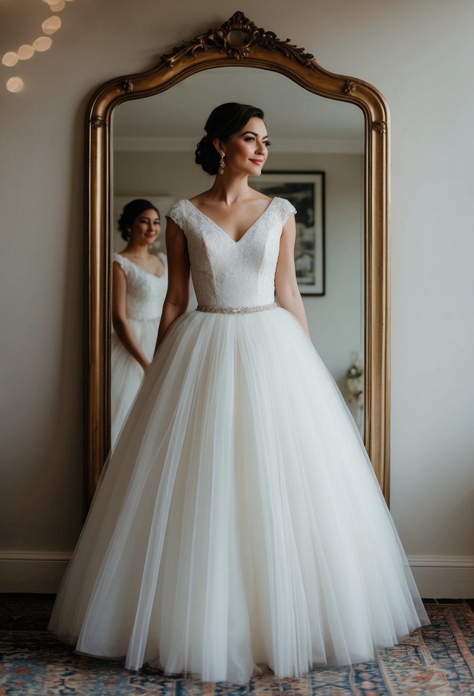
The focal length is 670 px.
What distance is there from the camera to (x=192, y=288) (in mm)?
2521

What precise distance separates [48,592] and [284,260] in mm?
1621

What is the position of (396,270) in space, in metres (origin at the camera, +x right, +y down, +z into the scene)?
(0.62, -0.30, 2.61)

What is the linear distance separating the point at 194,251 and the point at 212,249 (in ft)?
0.29

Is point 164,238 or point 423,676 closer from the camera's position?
point 423,676

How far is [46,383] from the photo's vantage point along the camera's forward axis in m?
2.67

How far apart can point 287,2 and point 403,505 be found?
2009 mm

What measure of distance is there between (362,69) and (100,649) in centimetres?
224

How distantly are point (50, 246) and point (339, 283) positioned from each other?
1.15 metres

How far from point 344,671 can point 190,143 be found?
6.26 ft

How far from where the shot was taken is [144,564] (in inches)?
76.9

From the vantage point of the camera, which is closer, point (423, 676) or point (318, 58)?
point (423, 676)

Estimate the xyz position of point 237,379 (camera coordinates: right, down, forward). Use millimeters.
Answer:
(0, 98, 2109)

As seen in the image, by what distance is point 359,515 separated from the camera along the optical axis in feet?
6.93

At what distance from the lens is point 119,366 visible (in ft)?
8.61

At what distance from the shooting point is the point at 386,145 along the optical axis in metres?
2.56

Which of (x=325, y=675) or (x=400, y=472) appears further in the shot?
(x=400, y=472)

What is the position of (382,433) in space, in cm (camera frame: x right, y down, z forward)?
(57, 33, 260)

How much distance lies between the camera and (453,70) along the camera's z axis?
2.57 m

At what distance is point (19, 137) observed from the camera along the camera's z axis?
261cm

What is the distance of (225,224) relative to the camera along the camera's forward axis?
2.35 metres
